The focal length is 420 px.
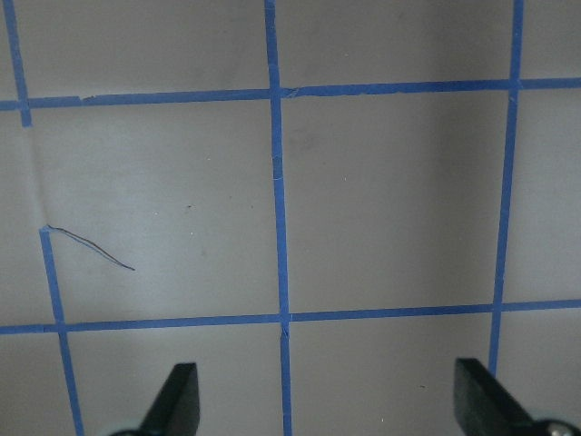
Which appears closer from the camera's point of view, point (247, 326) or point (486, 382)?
point (486, 382)

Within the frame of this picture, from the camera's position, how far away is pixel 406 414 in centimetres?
50.3

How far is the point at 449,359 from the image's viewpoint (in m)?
0.49

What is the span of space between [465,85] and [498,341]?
289 millimetres

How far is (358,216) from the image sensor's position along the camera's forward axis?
0.45 metres

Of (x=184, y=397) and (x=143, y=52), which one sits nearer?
(x=184, y=397)

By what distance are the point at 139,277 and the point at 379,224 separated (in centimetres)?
26.4

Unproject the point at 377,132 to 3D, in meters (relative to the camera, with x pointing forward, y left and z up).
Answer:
(0.427, -0.086, 0.087)

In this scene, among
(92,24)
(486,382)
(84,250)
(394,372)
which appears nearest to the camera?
(486,382)

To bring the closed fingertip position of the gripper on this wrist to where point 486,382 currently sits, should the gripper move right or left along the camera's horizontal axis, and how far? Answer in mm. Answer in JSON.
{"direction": "right", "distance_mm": 46}

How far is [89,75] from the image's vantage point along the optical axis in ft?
1.34

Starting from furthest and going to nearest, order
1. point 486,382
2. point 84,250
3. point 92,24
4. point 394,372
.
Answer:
point 394,372
point 84,250
point 92,24
point 486,382

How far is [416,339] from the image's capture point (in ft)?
1.58

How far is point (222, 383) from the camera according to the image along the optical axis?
0.49m

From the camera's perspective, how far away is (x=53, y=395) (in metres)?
0.48

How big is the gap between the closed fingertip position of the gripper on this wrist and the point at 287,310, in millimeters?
312

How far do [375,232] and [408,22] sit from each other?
0.687 ft

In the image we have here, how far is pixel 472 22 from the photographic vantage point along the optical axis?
16.00 inches

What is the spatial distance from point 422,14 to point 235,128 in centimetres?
21.0

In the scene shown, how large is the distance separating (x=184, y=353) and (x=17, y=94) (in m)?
0.32

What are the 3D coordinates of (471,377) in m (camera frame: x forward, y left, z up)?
(0.131, -0.056, -0.049)

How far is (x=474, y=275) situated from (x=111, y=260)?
0.39 meters

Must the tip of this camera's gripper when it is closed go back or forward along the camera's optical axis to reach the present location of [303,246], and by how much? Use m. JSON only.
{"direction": "forward", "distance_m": 0.292}

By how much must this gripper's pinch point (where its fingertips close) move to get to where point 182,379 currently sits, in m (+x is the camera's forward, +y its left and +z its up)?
(-0.028, 0.046, 0.007)

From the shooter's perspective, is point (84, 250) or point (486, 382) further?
point (84, 250)

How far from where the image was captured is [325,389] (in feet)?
1.62

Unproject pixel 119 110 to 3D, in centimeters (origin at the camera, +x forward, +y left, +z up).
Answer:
(41.6, 17.0, 10.6)
